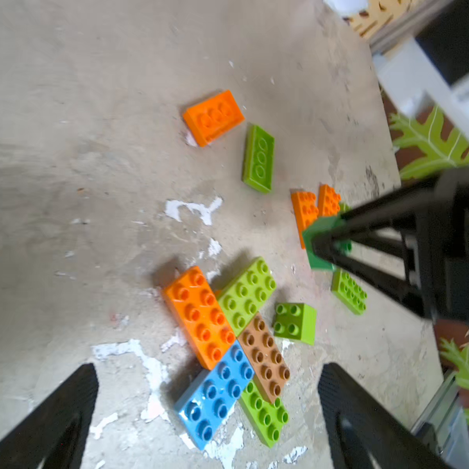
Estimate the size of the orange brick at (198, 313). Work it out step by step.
Physical size ≈ 6.3 cm
Edge pixels: (178, 278), (223, 356)
Size in pixels = √((223 - 178)² + (356 - 278)²) = 90 px
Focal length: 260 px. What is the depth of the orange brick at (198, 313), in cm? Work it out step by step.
Distance from the camera = focal length × physical size / size in pixels = 260 × 6.3 / 90 = 18.2 cm
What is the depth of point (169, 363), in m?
0.191
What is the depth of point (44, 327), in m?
0.149
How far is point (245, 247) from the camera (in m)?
0.256
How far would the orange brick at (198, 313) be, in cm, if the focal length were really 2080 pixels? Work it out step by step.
Distance from the camera = focal length × physical size / size in pixels = 2080 × 6.3 / 90 = 145.6 cm
